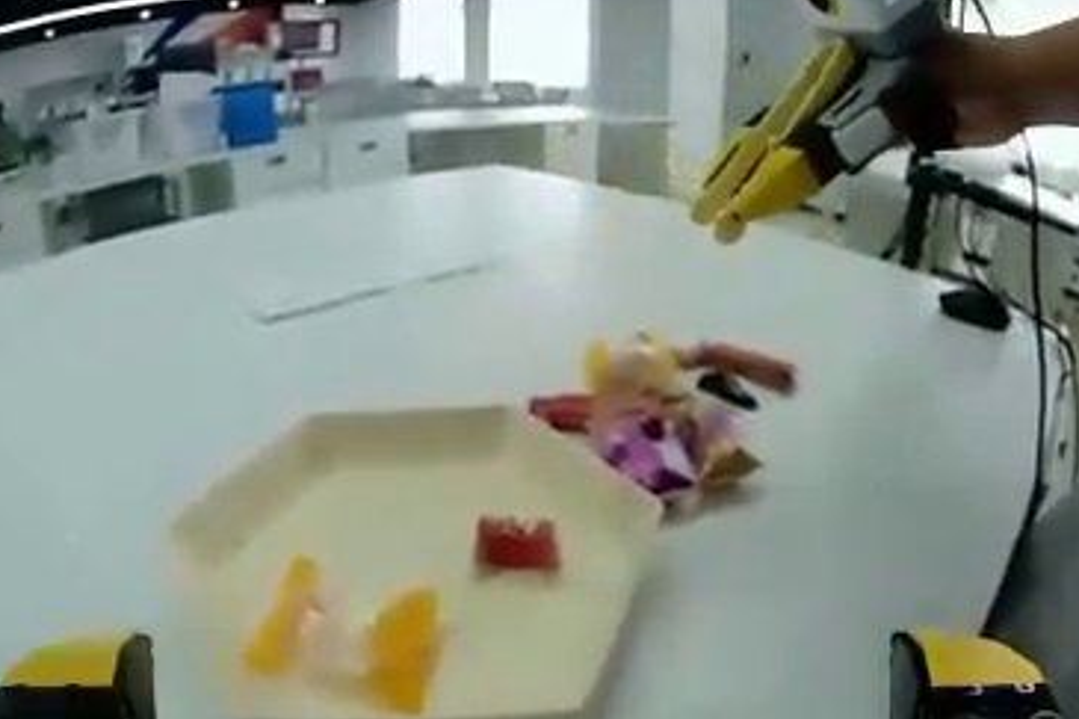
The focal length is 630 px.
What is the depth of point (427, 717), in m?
0.176
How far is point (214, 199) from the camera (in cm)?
242.8
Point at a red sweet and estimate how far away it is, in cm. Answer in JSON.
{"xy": [512, 542], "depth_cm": 27.3}
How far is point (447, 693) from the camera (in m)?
0.211
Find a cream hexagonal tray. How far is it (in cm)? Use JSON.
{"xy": [376, 495], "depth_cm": 31.7}
